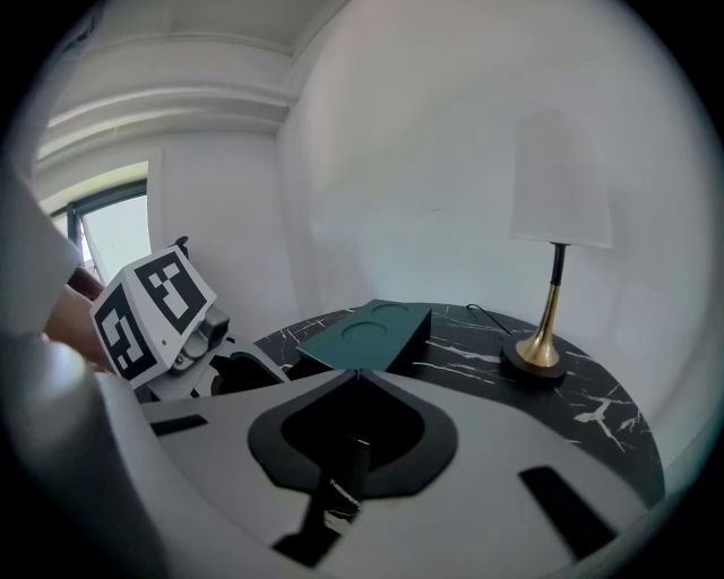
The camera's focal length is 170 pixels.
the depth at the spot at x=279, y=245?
The estimated depth of the spot at x=279, y=245 from the camera is 132.4cm.
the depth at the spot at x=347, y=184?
The estimated depth of the spot at x=347, y=184 from the camera is 68.4cm.
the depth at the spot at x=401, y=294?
The estimated depth of the spot at x=401, y=294 from the camera is 65.5cm.
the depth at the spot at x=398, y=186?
The estimated depth of the spot at x=398, y=186 from the camera is 52.4cm.
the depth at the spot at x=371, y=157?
The estimated depth of the spot at x=371, y=157 from the camera is 55.8cm.
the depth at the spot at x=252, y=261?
The estimated depth of the spot at x=252, y=261 from the camera is 120.0cm.
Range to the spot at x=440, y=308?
Seen from the camera, the spot at x=440, y=308 lies at a depth of 49.9cm.
